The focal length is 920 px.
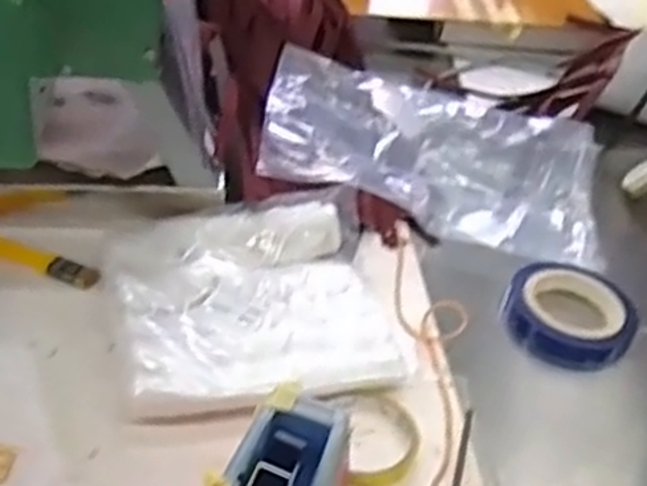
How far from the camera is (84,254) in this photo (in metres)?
0.935

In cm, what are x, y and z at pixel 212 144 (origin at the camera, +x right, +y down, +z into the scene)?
(-10.9, -9.7, 90.3)

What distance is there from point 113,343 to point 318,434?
0.733ft

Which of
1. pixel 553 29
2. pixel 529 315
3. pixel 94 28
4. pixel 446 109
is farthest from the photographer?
pixel 553 29

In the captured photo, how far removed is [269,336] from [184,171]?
207 mm

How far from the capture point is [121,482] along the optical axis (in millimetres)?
670

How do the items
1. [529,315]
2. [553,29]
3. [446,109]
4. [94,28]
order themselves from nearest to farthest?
1. [94,28]
2. [529,315]
3. [446,109]
4. [553,29]

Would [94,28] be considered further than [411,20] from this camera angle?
No

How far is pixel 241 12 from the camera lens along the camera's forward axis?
1.136 m

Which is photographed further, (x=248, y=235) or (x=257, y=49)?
(x=257, y=49)

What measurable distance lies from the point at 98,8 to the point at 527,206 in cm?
50.2

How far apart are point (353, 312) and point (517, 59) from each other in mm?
610

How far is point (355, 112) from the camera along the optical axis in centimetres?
107.0

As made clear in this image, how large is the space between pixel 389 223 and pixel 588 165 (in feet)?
0.862

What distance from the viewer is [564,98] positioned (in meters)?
1.136

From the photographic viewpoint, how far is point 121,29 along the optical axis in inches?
31.09

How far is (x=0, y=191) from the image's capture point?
2.847 ft

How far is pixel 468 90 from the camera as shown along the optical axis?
4.030 ft

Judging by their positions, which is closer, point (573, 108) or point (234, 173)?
point (234, 173)

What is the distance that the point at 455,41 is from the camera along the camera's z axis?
1.290 metres

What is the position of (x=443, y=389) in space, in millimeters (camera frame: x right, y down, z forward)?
(100, 123, 778)

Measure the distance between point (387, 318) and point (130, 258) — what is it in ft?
0.774

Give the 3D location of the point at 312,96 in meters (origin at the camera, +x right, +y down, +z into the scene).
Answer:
(-0.013, -0.169, 1.062)
